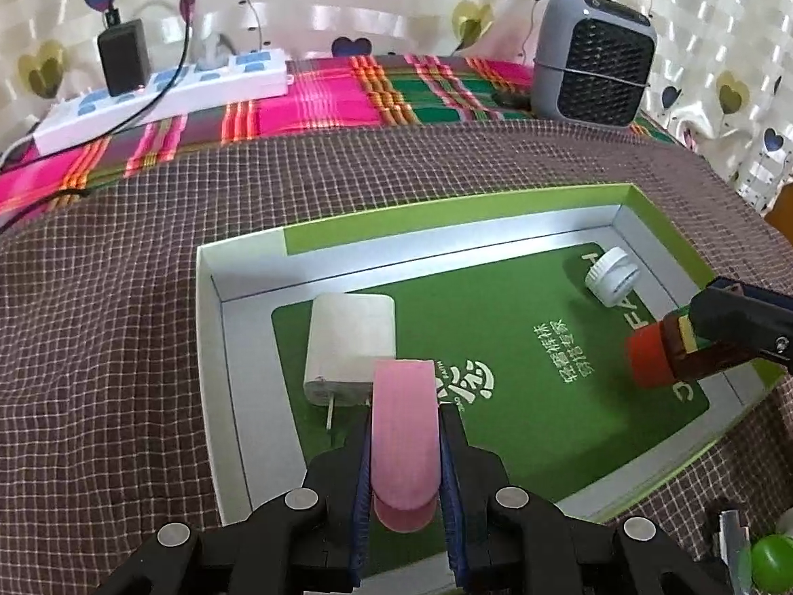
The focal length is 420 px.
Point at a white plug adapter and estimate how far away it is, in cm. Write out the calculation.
Position in the image: (350, 347)
Edge pixels: (348, 405), (352, 294)
Size in the image = √((352 - 348)² + (405 - 294)²) = 111 px
Real size ≈ 4.3 cm
Distance = focal length × real size / size in the image = 420 × 4.3 / 111 = 16.3 cm
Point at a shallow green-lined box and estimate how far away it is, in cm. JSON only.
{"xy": [402, 219], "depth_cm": 18.3}
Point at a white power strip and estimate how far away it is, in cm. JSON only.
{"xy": [170, 102], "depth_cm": 29.3}
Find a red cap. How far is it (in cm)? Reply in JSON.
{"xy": [651, 358], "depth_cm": 14.9}
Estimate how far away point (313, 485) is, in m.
0.09
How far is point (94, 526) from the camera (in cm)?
10.9
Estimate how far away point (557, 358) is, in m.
0.17
